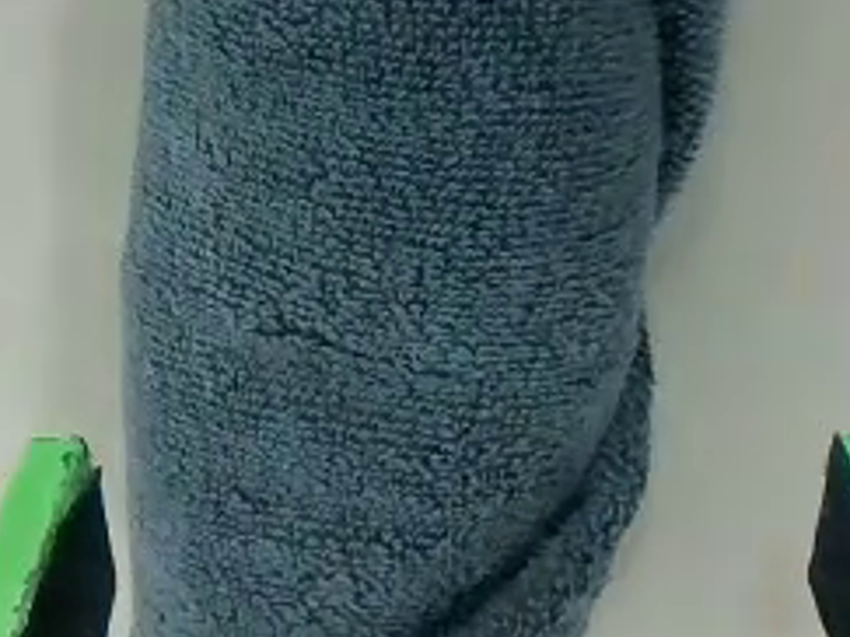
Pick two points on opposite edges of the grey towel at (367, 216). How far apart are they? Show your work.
Real size ≈ 7.5 cm
Opposite edges: (137, 183), (646, 256)
Size in the image = sqrt((646 - 137)^2 + (256 - 183)^2) = 514 px
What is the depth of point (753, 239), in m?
0.233
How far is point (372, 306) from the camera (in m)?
0.171
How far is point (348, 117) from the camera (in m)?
0.163
